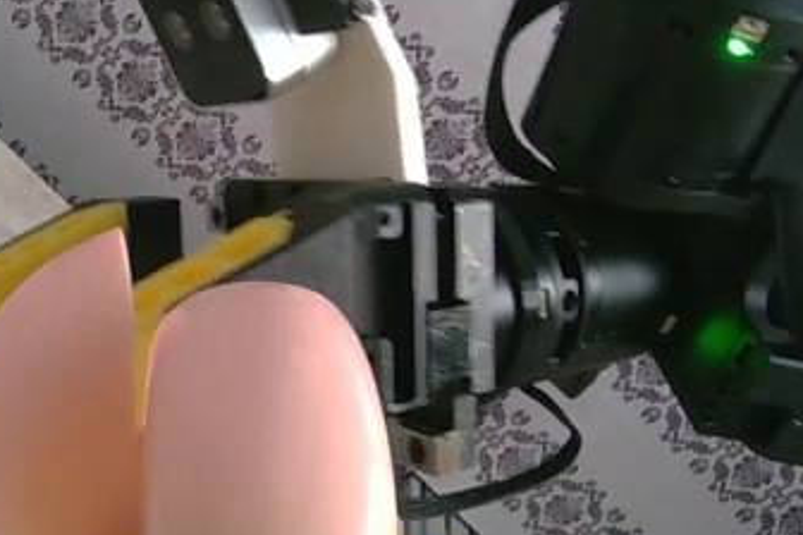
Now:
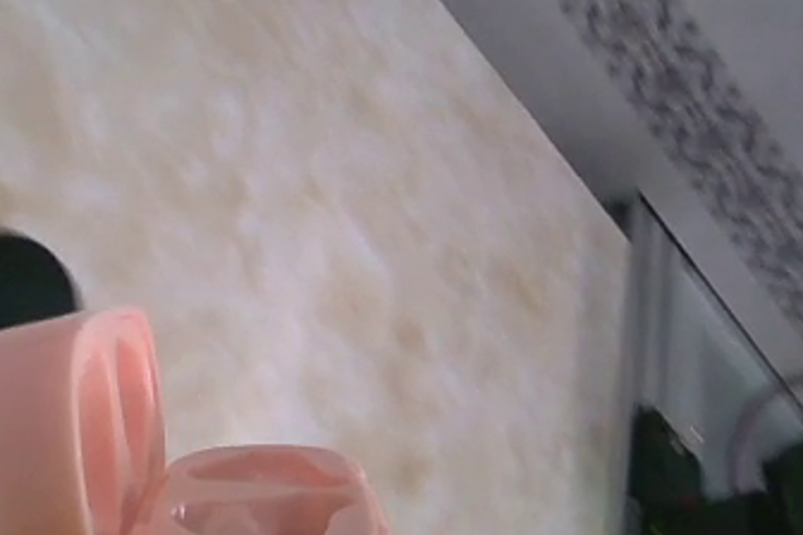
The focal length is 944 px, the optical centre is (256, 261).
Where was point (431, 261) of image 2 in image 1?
out of view
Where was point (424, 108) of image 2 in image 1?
hidden
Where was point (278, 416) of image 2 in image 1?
out of view
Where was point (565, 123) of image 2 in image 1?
hidden
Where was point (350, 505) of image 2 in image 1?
moved
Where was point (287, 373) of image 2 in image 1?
out of view
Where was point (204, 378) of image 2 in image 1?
out of view
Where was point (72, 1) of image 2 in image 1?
out of view
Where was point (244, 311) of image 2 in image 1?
out of view
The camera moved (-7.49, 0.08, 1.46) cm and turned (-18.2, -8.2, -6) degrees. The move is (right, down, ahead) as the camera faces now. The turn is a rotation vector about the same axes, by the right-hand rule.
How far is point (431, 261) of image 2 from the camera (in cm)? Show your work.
Match in image 1: out of view, so can't triangulate
Estimated depth ≈ 49.0 cm
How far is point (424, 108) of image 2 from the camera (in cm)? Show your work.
Match in image 1: hidden, so can't triangulate
Estimated depth ≈ 55.1 cm
